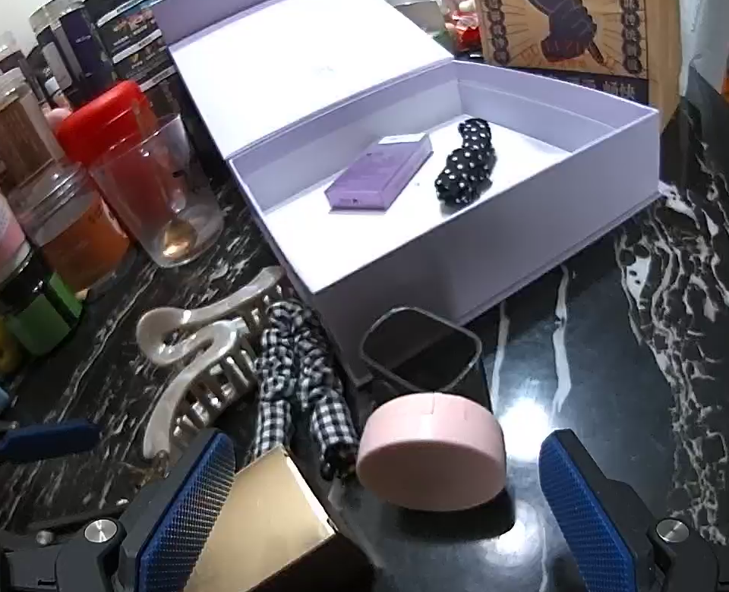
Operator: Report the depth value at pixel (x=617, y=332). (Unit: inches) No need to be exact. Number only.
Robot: 8
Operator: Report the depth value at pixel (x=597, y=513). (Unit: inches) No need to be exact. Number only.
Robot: 3
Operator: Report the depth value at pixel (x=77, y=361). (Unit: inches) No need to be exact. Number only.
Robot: 13
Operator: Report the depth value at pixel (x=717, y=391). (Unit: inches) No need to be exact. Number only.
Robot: 6
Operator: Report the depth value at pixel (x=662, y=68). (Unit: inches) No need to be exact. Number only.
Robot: 10
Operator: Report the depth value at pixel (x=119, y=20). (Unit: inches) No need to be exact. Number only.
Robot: 16
